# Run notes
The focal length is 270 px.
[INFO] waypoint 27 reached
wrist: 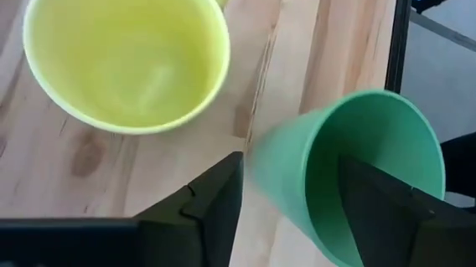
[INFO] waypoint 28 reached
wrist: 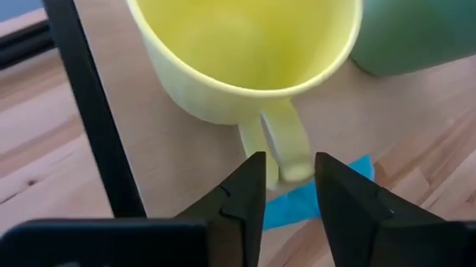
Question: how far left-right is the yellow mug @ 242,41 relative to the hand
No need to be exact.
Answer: 27 mm to the left

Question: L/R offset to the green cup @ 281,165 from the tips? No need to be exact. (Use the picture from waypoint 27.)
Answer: 4 mm to the left

